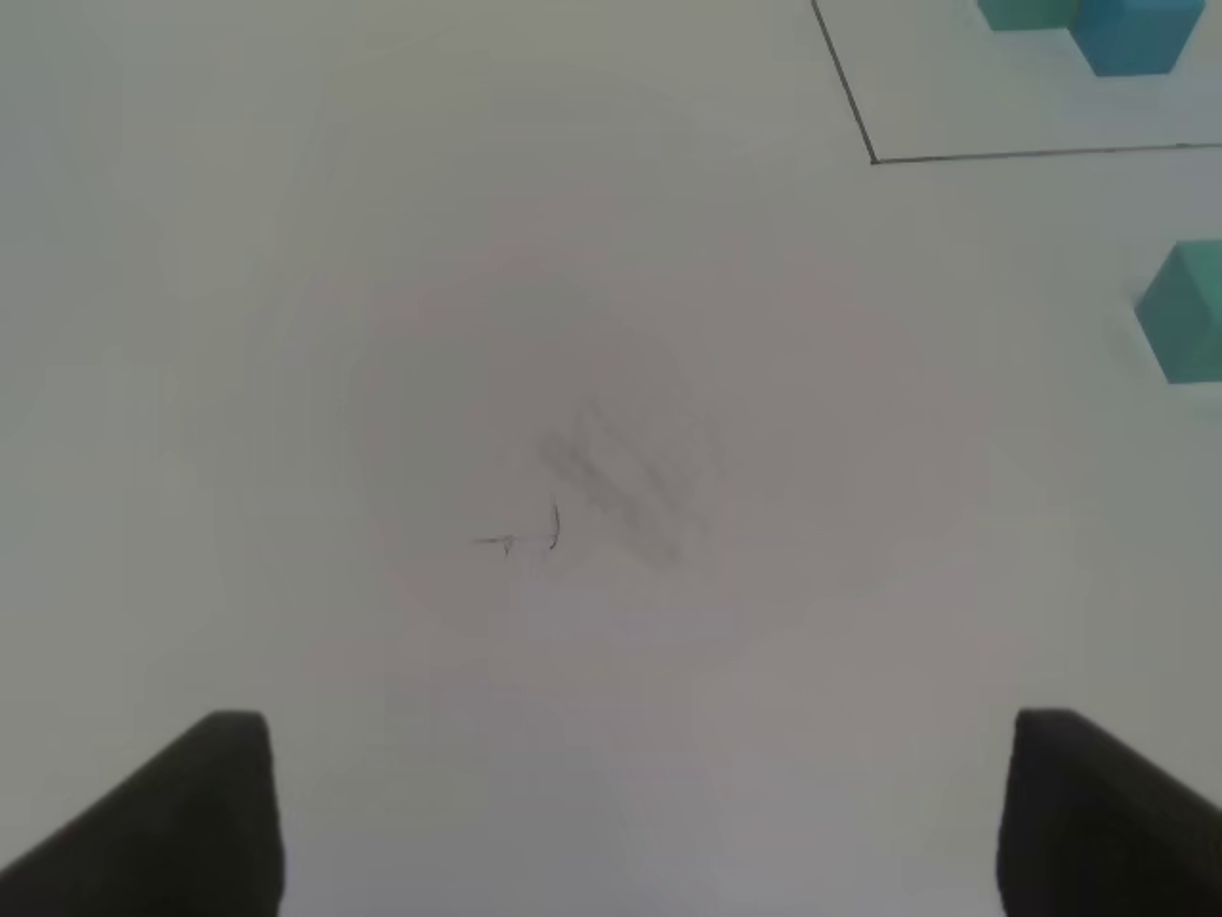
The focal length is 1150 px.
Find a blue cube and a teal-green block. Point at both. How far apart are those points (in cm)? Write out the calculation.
Blue cube: pixel (1127, 37), depth ≈ 59.2 cm
Teal-green block: pixel (1180, 304), depth ≈ 48.3 cm
Gap across the image ≈ 15.3 cm
Depth gap = 59.2 − 48.3 = 10.9 cm
Total distance = √(gap across the image² + depth gap²) = √(15.3² + 10.9²) = 18.8 cm
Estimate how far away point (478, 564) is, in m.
0.413
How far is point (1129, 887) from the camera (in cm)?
9.7
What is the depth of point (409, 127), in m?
0.541
